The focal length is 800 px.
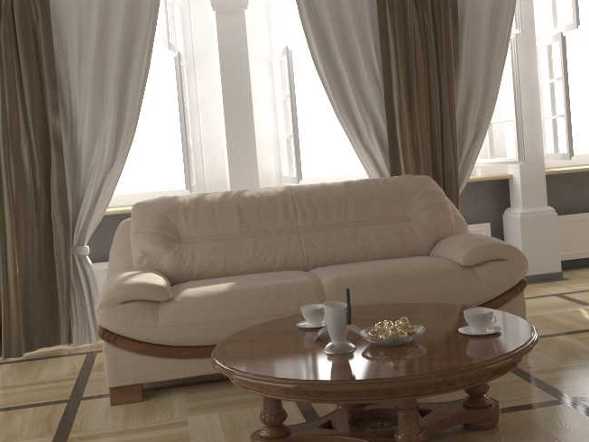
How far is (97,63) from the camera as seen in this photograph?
4.90 meters

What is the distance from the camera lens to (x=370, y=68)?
17.0ft

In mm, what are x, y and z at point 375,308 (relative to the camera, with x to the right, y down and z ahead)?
(345, 368, 3399)

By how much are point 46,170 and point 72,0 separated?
1048mm

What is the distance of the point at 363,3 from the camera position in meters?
5.16

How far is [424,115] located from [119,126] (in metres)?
1.96

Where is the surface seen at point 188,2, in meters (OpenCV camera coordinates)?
(-0.77, -1.59, 5.79)

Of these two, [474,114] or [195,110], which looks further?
[195,110]

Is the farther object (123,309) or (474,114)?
(474,114)

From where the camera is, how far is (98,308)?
365cm

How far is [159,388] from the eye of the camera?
3925mm

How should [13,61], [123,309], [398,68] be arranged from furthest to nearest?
1. [398,68]
2. [13,61]
3. [123,309]

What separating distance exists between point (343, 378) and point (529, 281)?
375 centimetres

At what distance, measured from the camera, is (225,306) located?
3737 mm

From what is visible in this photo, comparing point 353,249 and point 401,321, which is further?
point 353,249

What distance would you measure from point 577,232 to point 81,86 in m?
3.84

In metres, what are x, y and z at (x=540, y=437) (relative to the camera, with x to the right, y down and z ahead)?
(0.87, 0.76, 2.83)

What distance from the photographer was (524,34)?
5.73 m

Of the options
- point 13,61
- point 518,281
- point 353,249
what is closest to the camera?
point 518,281

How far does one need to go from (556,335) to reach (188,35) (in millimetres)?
3306

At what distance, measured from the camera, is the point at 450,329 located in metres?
2.88

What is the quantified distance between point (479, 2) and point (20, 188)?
3.19m

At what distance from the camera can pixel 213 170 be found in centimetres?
578
